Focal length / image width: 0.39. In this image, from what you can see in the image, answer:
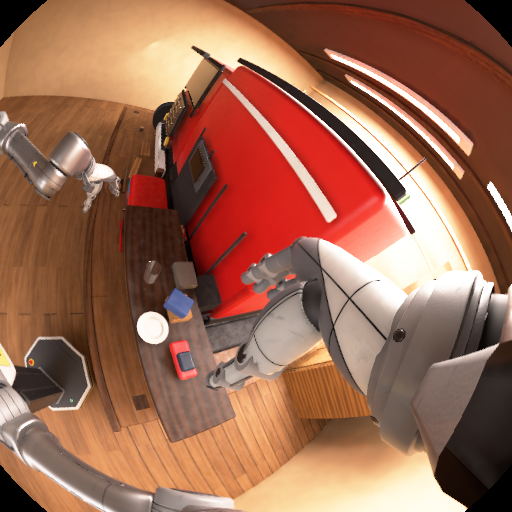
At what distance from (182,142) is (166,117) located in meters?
0.829

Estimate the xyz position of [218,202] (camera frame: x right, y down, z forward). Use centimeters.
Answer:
(-22.3, -31.8, 113.9)

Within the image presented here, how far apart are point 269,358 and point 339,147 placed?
72.2cm

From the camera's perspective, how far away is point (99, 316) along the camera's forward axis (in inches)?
39.37

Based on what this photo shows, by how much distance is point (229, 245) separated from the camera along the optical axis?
1046 mm

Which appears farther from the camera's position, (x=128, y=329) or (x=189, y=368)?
(x=128, y=329)

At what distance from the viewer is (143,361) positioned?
26.48 inches

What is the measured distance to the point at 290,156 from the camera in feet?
2.327

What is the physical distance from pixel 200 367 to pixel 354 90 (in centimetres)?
494.2

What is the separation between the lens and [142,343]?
2.339 feet

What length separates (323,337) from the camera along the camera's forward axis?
0.070 metres

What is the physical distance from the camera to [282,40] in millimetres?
2626

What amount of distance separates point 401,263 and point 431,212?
1.115 metres

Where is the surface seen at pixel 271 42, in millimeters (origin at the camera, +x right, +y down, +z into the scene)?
(356, -4897, 2652)

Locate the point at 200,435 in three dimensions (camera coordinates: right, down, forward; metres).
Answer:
(-0.499, 1.614, 1.223)

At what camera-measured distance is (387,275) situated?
3166 mm

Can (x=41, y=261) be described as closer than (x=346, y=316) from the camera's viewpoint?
No

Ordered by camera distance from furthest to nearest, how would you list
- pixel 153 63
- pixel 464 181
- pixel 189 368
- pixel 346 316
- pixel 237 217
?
pixel 153 63 → pixel 464 181 → pixel 237 217 → pixel 189 368 → pixel 346 316

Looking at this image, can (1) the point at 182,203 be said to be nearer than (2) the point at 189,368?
No

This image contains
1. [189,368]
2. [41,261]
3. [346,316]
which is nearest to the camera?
[346,316]

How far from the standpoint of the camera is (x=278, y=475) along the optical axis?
1.184 metres

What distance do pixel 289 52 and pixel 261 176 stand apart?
16.694 feet

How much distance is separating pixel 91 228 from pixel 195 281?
1.107 m
